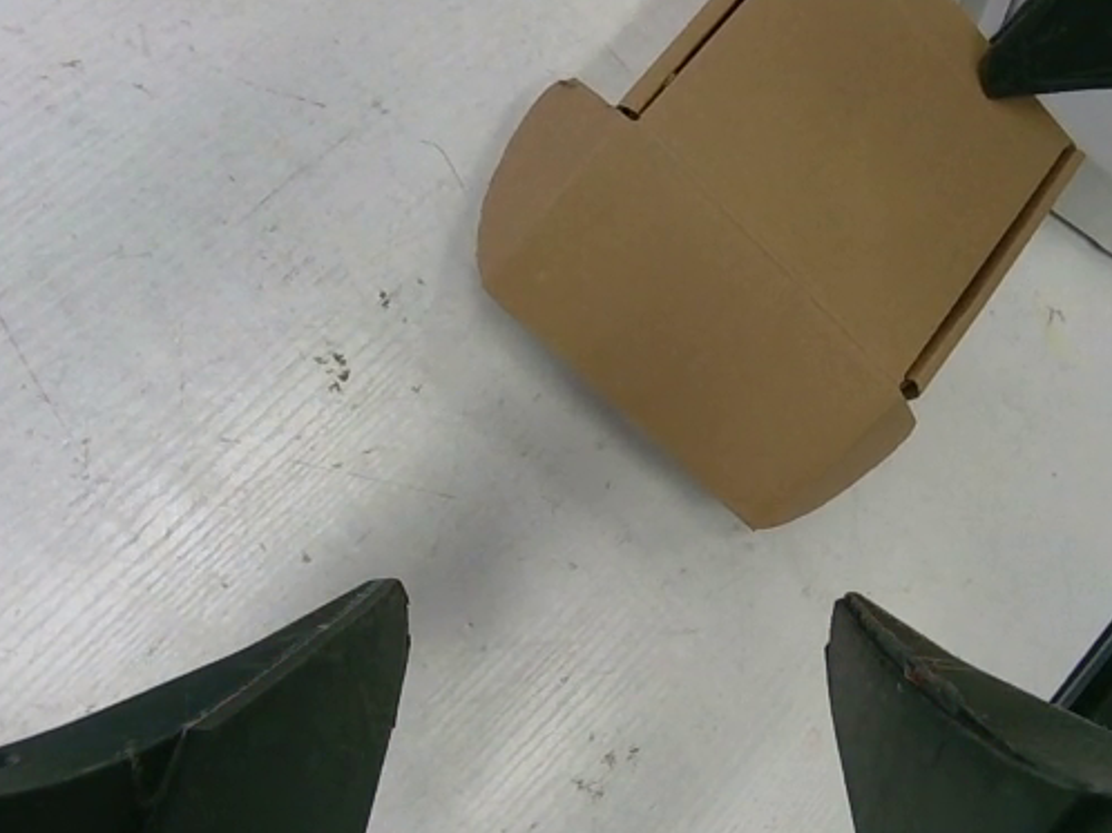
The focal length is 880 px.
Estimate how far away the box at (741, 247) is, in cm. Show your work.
Physical span: about 15.1 cm
Opposite edges: (605, 396), (959, 9)
Span in the image = sqrt((959 - 605)^2 + (396 - 9)^2) = 524 px
Depth = focal length * physical span / span in the image = 880 * 15.1 / 524 = 25.4 cm
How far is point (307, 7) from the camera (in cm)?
25.8
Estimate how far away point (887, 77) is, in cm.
24.6
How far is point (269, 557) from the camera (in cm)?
25.5
